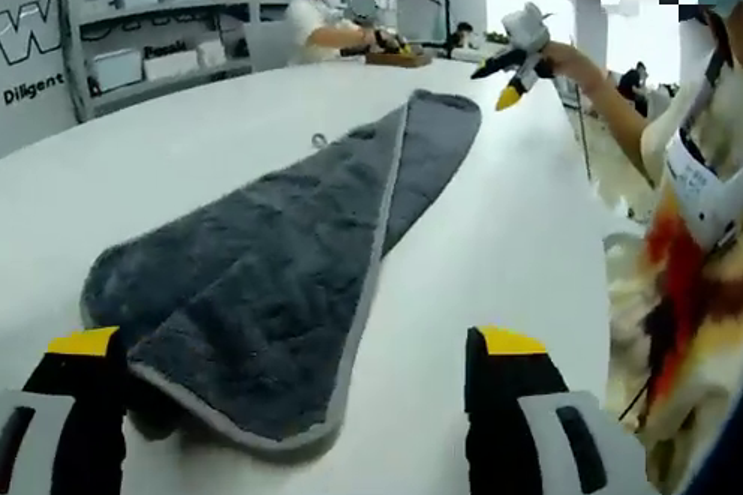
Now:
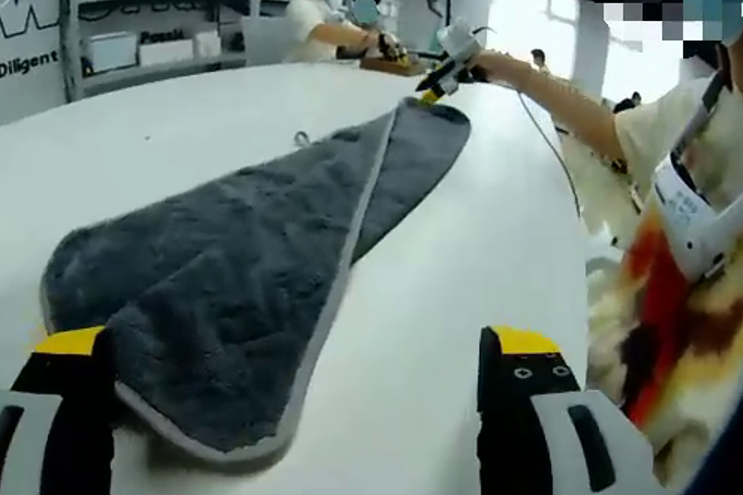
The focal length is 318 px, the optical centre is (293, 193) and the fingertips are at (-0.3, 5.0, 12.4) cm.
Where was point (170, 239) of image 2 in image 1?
[205, 248]
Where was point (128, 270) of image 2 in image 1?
[167, 282]
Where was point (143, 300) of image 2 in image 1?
[189, 308]
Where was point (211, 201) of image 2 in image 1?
[240, 209]
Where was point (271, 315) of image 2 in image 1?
[311, 312]
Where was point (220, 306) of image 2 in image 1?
[263, 307]
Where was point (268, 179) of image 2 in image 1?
[294, 183]
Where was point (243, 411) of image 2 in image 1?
[291, 403]
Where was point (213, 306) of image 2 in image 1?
[255, 308]
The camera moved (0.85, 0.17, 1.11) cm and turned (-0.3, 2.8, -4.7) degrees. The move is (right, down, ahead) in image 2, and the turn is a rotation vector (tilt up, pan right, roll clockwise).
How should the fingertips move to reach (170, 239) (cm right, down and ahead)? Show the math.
In image 1: (205, 248)
Lens distortion: too large to triangulate
Depth by eye ~ 23.9 cm
Right of the camera ~ -9.9 cm
Down from the camera ~ 3.7 cm
From the fingertips = (right, down, depth) - fingertips = (-9.9, 3.7, 23.9) - (-0.3, 5.0, 12.4) = (-9.6, -1.3, 11.5) cm
Between the fingers? no
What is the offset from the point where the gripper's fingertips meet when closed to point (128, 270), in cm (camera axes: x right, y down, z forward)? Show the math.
In image 1: (167, 282)
Lens distortion: too large to triangulate
Depth by eye ~ 20.3 cm
Right of the camera ~ -12.0 cm
Down from the camera ~ 5.6 cm
From the fingertips = (right, down, depth) - fingertips = (-12.0, 5.6, 20.3) - (-0.3, 5.0, 12.4) = (-11.7, 0.6, 7.9) cm
Between the fingers? no
